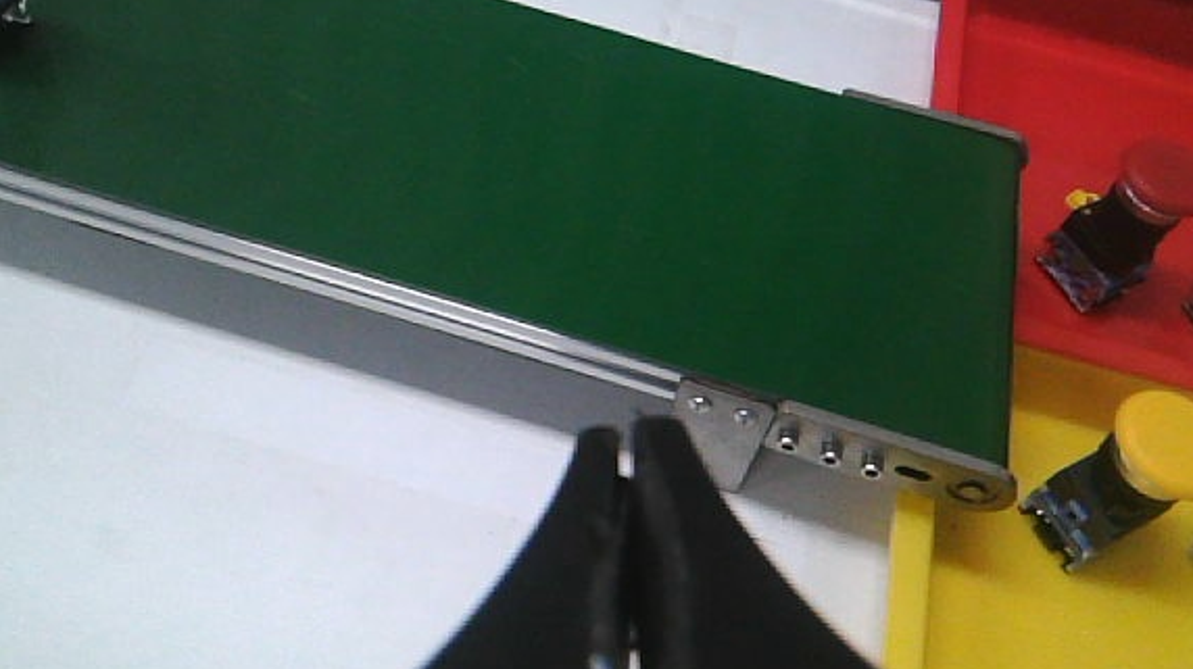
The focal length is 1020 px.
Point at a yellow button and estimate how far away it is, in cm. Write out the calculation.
Position in the image: (1175, 447)
Endpoints: (1173, 392), (1173, 499)
Span in pixels = 499 - 392 = 107 px
Real span ≈ 3.5 cm
Depth = focal length × real span / span in pixels = 1020 × 3.5 / 107 = 33.4 cm
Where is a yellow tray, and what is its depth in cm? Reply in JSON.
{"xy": [1127, 653], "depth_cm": 37.0}
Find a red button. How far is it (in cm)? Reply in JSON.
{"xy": [1164, 174], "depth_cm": 41.0}
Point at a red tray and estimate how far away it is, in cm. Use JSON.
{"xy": [1081, 59], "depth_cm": 56.1}
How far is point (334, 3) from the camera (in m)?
0.42
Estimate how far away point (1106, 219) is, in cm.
43.0
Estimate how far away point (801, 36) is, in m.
0.55
